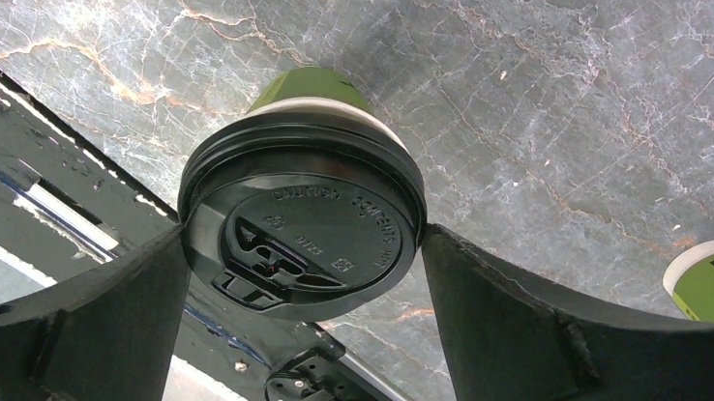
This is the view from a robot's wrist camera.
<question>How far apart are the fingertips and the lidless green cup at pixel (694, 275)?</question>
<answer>325 mm</answer>
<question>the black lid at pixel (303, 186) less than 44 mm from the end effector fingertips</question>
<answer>Yes</answer>
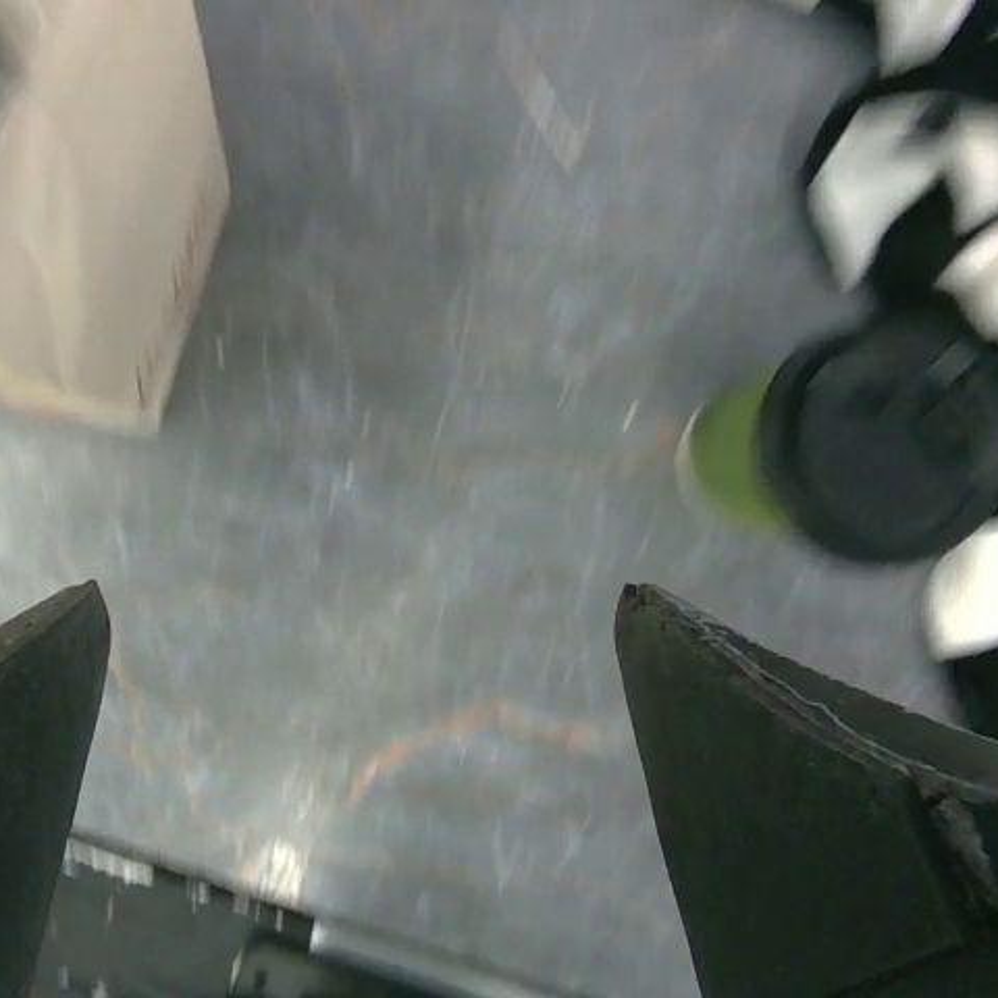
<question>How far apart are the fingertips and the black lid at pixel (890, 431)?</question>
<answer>244 mm</answer>
